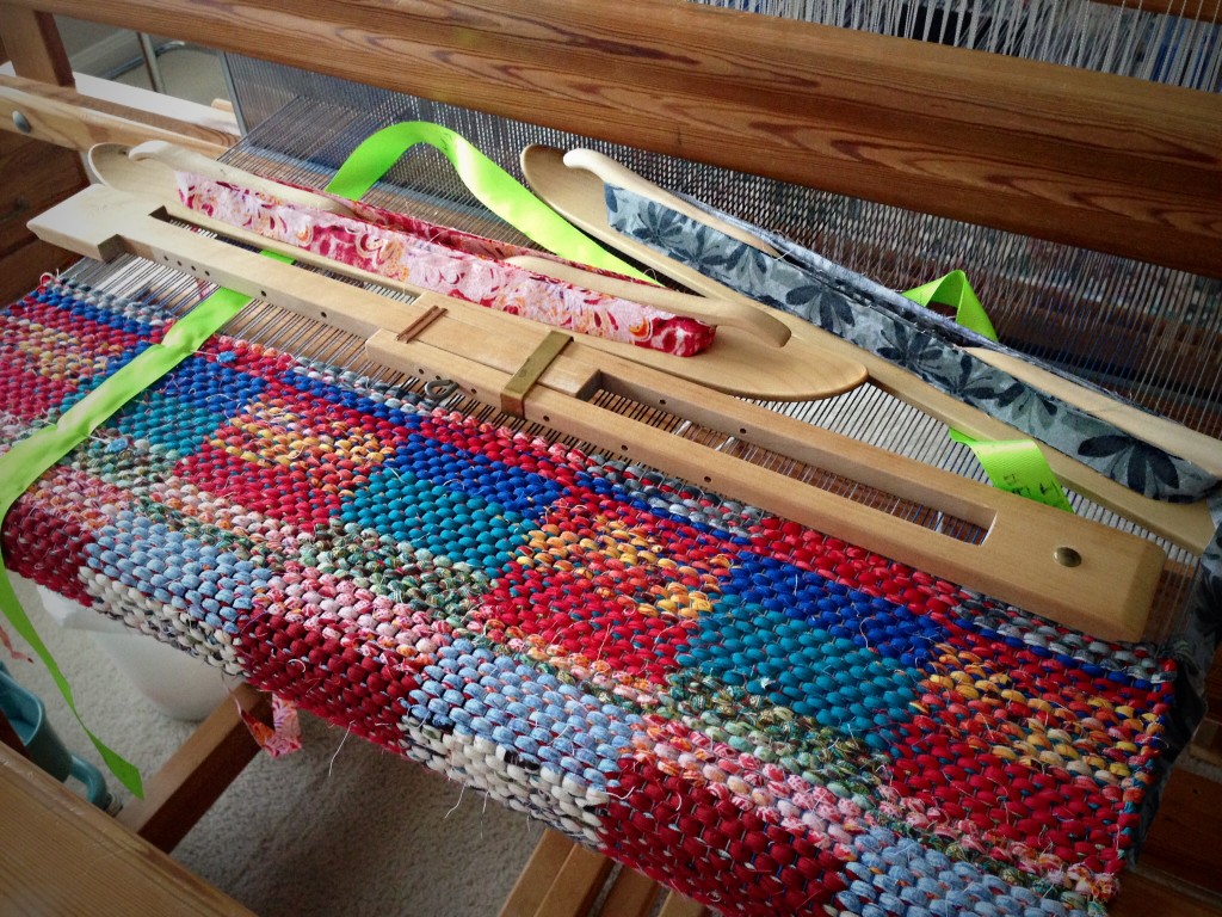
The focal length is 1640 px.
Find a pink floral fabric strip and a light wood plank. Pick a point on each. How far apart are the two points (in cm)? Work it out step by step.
Pink floral fabric strip: at (446, 264), depth: about 111.7 cm
Light wood plank: at (578, 367), depth: about 106.0 cm
Difference in the image plane: about 11.7 cm
Depth difference = 111.7 - 106.0 = 5.7 cm
Distance = sqrt(difference in the image plane^2 + depth difference^2) = sqrt(11.7^2 + 5.7^2) = 13.0 cm
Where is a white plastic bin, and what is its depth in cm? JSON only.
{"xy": [148, 662], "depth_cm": 145.0}
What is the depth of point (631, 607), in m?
0.957
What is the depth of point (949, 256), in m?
1.151
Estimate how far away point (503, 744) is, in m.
0.917
